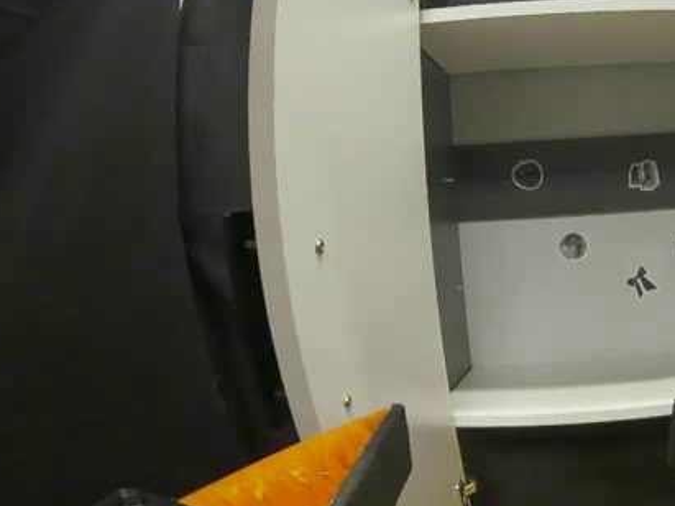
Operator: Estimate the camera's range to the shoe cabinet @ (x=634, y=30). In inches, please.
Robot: About 16.1 in from the camera.
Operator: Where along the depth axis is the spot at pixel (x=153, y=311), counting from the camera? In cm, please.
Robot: Close to 88.5 cm.
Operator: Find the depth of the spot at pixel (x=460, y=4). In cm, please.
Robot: 64.2 cm or so.
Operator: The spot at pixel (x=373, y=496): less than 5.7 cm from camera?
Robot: no
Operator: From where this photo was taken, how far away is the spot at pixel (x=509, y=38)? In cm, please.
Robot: Around 46.3 cm.
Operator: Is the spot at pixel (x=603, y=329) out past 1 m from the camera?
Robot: no
